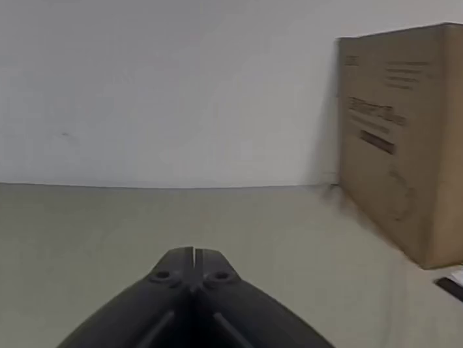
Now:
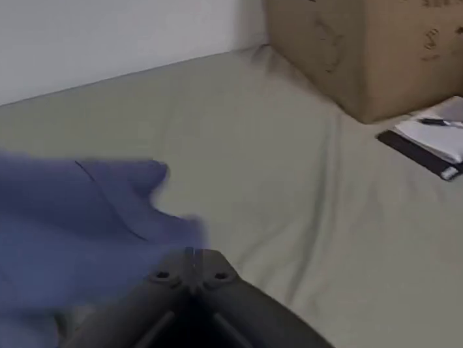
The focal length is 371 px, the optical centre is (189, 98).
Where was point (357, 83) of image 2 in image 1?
[422, 233]
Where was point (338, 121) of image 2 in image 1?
[401, 264]
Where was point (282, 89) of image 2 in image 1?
[350, 229]
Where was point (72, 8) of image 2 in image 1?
[166, 116]
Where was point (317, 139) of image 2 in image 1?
[381, 277]
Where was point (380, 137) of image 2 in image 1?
[437, 282]
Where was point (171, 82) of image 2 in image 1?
[247, 205]
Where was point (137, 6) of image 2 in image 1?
[226, 128]
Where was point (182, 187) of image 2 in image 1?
hidden
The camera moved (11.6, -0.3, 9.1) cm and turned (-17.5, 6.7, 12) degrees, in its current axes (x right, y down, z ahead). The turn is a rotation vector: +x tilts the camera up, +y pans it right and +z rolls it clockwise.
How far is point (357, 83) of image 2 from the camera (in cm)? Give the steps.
Same point in image 1: (422, 233)
Lens distortion: too large to triangulate
Estimated depth: about 63.7 cm
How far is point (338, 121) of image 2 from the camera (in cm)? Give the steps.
Same point in image 1: (401, 264)
Lens distortion: too large to triangulate
Estimated depth: about 65.7 cm
